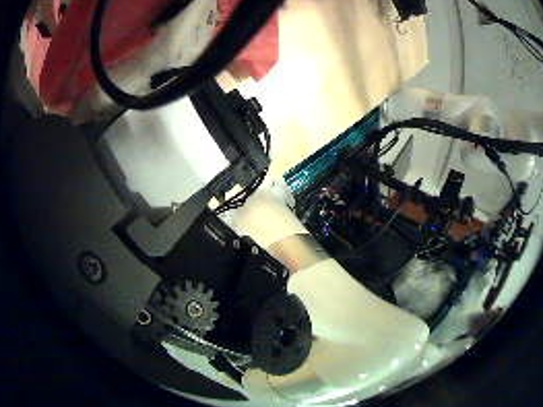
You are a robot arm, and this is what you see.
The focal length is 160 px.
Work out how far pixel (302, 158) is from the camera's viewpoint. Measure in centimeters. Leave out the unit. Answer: 22.6
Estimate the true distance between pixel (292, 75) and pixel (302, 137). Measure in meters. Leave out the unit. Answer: 0.087
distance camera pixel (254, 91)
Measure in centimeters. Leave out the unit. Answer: 13.7
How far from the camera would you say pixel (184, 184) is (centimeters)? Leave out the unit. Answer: 17.7
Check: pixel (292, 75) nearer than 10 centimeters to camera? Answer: no
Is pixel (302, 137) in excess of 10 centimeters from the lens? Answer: yes
